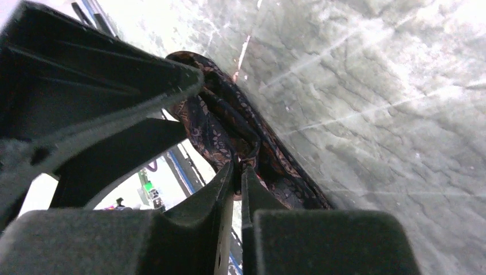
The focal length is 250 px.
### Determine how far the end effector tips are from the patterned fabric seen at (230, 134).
Approximately 2.1 cm.

